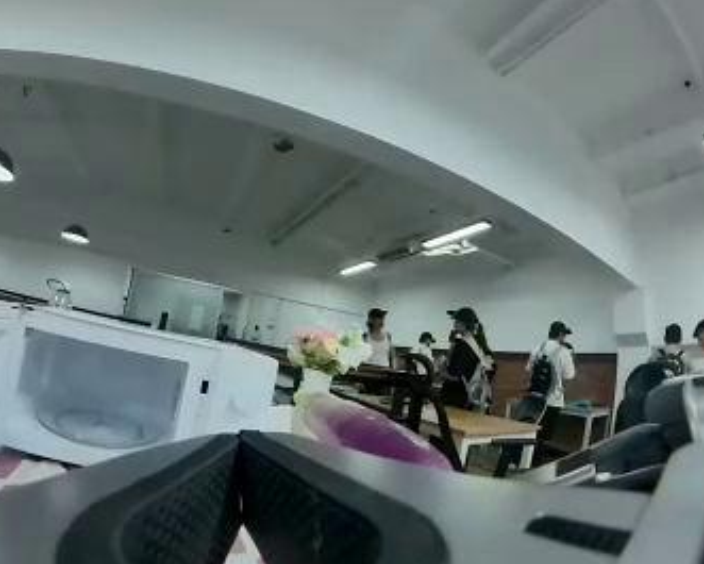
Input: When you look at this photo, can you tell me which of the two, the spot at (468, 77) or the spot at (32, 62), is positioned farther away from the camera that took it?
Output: the spot at (468, 77)
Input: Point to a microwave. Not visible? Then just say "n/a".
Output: (86, 388)
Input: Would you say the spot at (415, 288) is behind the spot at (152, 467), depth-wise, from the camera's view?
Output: yes
